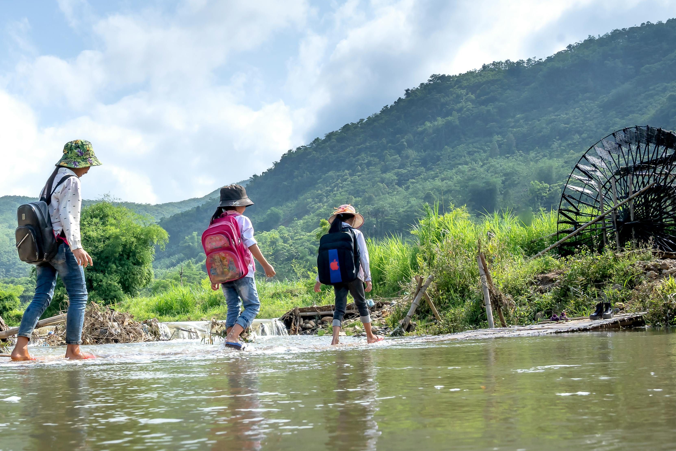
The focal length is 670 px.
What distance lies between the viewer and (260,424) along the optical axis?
206 centimetres

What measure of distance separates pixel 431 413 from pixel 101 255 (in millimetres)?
55577

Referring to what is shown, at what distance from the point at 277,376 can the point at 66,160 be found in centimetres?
389

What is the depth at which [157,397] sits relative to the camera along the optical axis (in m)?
2.90

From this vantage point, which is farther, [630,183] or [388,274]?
[630,183]

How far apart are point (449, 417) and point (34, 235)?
17.0ft

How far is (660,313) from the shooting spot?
918cm

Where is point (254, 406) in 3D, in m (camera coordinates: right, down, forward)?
(-0.31, 0.67, 2.50)

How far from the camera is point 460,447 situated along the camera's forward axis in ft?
5.09

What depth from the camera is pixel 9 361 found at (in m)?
6.52

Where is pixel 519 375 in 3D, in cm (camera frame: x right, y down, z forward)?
(85, 70, 323)

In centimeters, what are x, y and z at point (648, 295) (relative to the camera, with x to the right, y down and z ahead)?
(473, 107, 1055)

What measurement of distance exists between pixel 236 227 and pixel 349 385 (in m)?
4.40

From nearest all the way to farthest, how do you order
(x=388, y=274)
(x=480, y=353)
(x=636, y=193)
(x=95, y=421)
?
(x=95, y=421), (x=480, y=353), (x=388, y=274), (x=636, y=193)

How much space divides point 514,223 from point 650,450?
22060 millimetres

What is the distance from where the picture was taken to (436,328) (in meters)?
11.6

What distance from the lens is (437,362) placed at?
430cm

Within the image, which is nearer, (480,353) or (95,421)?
(95,421)

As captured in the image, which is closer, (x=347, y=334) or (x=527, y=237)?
(x=347, y=334)

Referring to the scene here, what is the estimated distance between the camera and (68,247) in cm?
636

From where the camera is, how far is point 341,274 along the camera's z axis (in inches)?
364

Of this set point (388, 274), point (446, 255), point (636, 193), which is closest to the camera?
point (446, 255)

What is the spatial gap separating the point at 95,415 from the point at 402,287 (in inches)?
488
